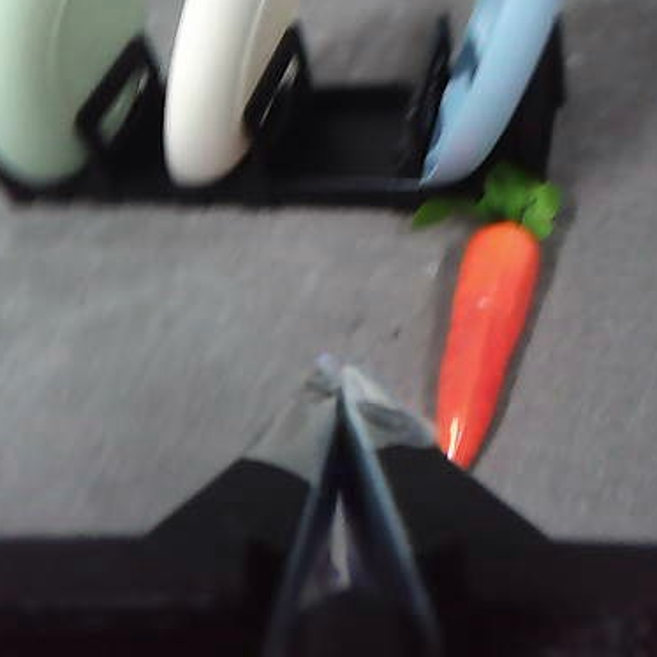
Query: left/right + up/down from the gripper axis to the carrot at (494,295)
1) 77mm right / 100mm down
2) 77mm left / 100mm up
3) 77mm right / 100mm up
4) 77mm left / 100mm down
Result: 1
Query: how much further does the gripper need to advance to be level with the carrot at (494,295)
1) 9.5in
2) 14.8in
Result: 1
